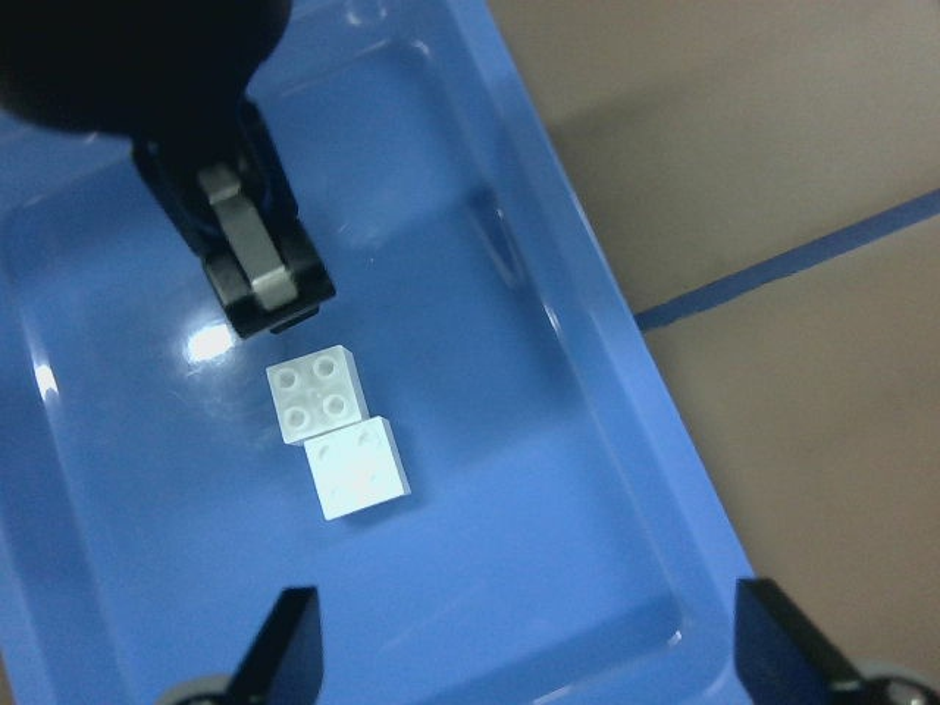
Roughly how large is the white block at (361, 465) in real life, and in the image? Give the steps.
True span ≈ 3.3 cm
Edge pixels: (314, 480), (398, 454)
Span in pixels = √((398 − 314)² + (480 − 454)²) = 88 px
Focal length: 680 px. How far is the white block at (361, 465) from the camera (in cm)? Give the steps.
Depth = focal length × true span ÷ span in pixels = 680 × 3.3 ÷ 88 = 25.5 cm
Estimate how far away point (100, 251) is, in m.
0.303
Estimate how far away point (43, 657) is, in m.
0.250
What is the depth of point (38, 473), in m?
0.281
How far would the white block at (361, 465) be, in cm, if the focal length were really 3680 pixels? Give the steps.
Depth = focal length × true span ÷ span in pixels = 3680 × 3.3 ÷ 88 = 138.0 cm
